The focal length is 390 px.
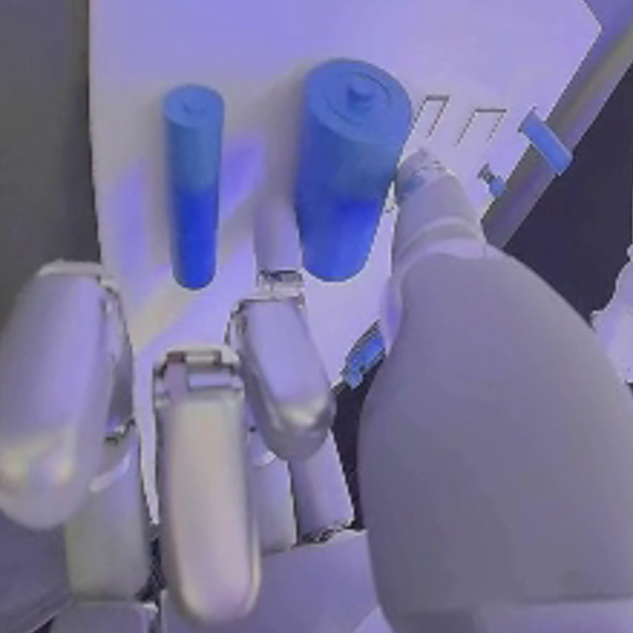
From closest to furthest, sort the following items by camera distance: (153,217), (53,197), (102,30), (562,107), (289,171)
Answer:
1. (102,30)
2. (53,197)
3. (153,217)
4. (289,171)
5. (562,107)

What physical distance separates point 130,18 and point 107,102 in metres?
0.016

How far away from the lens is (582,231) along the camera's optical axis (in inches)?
24.07

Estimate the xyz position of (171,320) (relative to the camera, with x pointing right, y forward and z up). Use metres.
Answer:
(-0.055, 0.143, -0.001)

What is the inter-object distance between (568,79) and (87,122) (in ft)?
1.151

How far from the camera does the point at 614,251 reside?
584mm

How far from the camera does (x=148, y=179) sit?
9.5cm

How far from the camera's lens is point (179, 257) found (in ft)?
0.347

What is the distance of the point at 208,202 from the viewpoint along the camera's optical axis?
0.311 ft

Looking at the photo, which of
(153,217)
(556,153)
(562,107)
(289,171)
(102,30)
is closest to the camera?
(102,30)

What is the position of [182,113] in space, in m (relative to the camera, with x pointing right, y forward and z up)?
(-0.030, 0.078, 0.035)

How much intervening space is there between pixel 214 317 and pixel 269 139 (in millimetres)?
71

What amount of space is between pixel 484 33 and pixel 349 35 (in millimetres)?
85

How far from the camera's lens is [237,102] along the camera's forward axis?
98 mm

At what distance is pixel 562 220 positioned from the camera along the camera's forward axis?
63.1cm

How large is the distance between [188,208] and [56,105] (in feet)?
0.122

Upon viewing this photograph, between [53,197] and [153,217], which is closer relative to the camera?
[53,197]

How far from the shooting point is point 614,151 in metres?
0.537

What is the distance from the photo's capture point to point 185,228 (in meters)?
0.098

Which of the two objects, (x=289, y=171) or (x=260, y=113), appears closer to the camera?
(x=260, y=113)

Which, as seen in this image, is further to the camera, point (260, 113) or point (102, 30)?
point (260, 113)

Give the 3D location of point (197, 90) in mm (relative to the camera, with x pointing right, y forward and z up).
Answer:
(-28, 82, 41)

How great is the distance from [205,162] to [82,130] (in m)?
0.031
